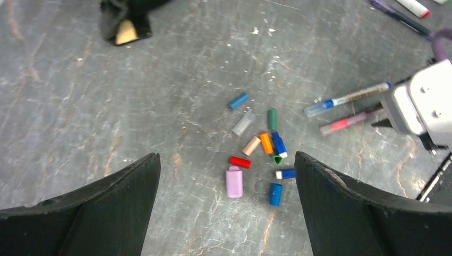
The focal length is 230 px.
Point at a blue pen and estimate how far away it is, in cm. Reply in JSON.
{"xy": [322, 106], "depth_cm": 34.3}
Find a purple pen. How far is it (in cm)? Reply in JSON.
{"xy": [409, 22], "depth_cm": 34.7}
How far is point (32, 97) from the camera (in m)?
0.36
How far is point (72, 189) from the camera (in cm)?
35.5
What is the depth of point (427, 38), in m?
0.35
